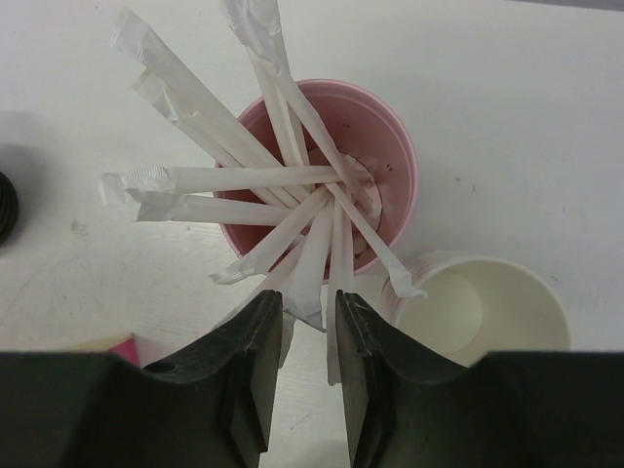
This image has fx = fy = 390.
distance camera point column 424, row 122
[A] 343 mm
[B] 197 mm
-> [A]
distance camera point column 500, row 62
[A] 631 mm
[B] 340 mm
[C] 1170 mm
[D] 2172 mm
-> [B]
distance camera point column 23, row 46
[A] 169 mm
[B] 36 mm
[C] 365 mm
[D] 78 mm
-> [C]
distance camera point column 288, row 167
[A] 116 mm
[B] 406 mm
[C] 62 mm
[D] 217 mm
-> [D]
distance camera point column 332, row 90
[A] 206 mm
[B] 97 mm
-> [A]
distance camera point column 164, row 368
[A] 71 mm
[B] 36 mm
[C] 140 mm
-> [A]
